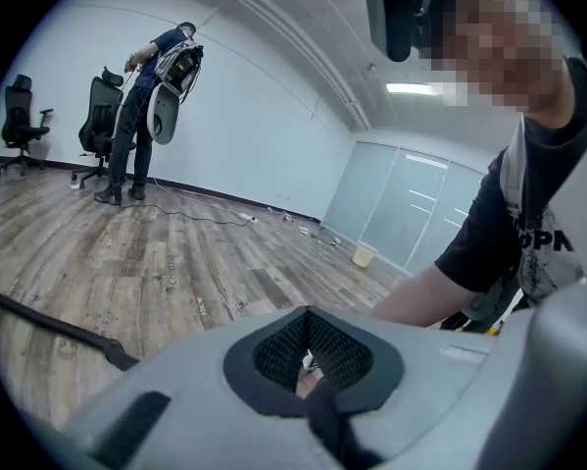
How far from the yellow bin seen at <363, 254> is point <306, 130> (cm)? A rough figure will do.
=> ~261 centimetres
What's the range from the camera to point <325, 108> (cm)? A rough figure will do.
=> ~258 centimetres
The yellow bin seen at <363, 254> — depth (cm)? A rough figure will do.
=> ~170 centimetres
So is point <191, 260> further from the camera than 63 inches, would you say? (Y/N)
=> N
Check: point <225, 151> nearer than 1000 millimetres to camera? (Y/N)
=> N
